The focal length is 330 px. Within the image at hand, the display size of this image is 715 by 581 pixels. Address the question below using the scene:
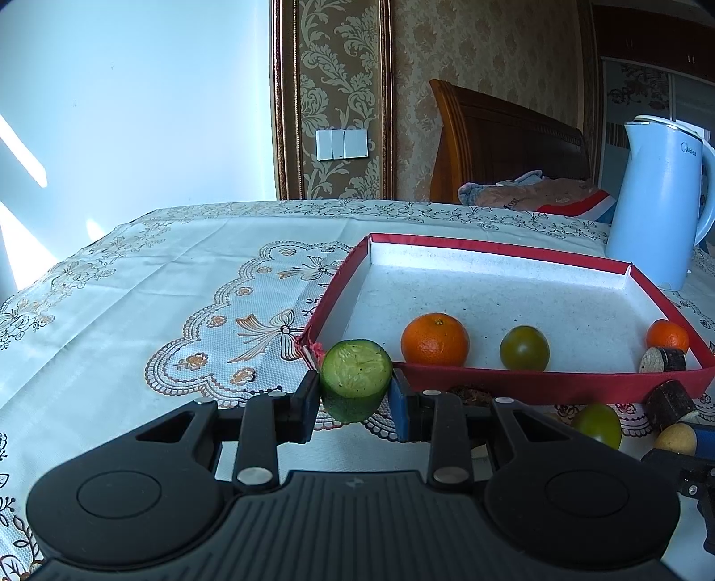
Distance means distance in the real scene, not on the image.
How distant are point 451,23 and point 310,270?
1348mm

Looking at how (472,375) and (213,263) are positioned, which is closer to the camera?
(472,375)

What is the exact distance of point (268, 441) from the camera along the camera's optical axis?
0.241 ft

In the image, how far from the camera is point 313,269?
0.35 meters

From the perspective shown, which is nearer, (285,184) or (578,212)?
(285,184)

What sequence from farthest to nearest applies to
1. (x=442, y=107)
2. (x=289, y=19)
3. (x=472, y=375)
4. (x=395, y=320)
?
(x=442, y=107)
(x=289, y=19)
(x=395, y=320)
(x=472, y=375)

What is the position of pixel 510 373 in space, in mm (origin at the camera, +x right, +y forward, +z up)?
(84, 163, -41)

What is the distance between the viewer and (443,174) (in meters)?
1.17

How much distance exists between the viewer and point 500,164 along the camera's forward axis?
1.27 m

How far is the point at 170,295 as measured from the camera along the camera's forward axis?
307mm

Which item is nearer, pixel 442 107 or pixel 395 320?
pixel 395 320

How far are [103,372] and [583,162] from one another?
2.85 m

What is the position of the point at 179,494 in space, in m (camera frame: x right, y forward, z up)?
(-0.033, 0.049, -0.038)

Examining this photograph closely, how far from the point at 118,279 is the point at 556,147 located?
2196mm

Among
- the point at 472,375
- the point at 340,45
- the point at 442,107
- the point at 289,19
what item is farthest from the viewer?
the point at 442,107

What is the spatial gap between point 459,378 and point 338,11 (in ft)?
3.41

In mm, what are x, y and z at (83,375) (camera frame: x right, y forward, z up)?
(-214, 197, -62)

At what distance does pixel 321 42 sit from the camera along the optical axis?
0.74m

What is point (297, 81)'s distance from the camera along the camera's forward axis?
0.75m

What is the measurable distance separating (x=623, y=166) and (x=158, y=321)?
3.95 m

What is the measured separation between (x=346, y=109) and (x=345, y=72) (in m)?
0.12

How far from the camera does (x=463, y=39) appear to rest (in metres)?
1.06

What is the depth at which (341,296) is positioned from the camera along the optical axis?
0.26 metres
